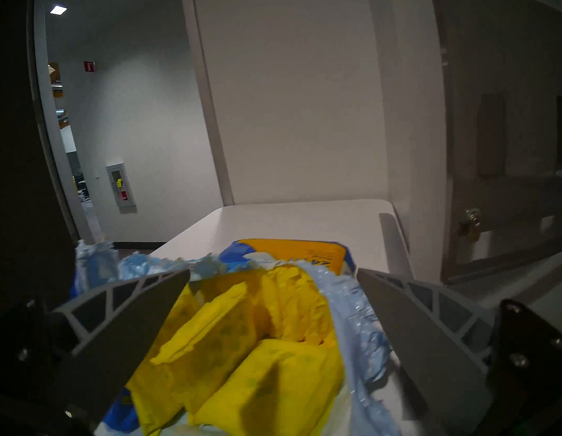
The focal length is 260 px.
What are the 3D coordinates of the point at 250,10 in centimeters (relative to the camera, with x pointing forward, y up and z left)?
(55.7, 51.8, 7.4)

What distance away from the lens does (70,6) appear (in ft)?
6.405

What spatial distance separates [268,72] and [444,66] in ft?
1.629

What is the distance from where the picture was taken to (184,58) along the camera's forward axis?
7.101 ft

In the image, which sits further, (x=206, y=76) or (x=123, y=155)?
(x=123, y=155)

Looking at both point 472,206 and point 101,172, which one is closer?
point 472,206

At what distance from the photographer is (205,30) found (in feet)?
1.967

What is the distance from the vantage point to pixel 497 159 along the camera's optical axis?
233 millimetres

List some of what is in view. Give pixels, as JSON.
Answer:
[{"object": "doorway", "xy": [61, 124]}]

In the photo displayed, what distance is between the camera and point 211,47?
615mm

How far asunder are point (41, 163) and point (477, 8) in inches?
57.84

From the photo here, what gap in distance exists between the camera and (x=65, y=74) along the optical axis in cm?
257.5

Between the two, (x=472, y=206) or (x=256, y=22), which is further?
(x=256, y=22)

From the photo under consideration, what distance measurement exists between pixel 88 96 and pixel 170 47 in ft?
4.477

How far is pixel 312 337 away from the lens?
0.239m

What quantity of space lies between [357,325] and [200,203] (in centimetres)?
271.6

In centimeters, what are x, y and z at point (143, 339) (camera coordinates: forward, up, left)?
(7.8, -4.0, 4.5)

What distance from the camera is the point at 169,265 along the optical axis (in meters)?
0.217
